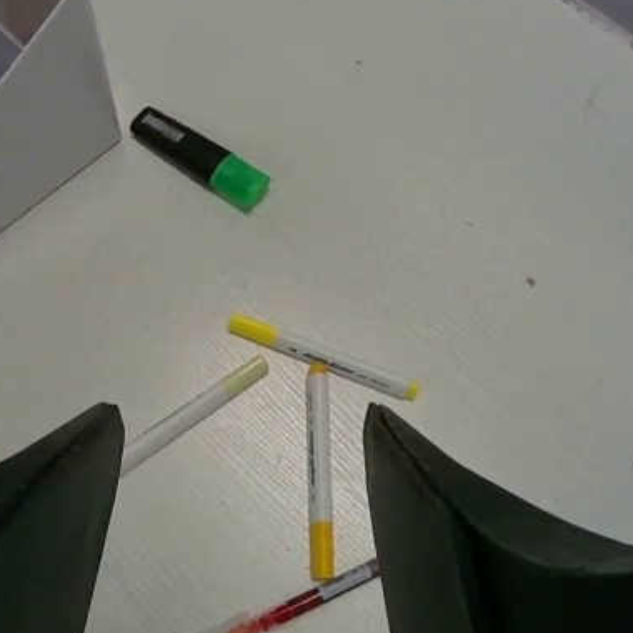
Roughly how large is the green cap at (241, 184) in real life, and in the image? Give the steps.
Real size: about 3.7 cm
Opposite edges: (216, 167), (262, 198)
Size in the image = sqrt((262 - 216)^2 + (198 - 167)^2) = 55 px
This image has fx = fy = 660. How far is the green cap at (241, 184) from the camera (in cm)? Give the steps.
Depth = focal length * real size / size in the image = 660 * 3.7 / 55 = 44.4 cm
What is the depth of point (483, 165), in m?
0.457
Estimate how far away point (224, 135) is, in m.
0.460
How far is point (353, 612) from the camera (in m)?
0.355
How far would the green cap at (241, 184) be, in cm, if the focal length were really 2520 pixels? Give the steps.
Depth = focal length * real size / size in the image = 2520 * 3.7 / 55 = 169.5 cm
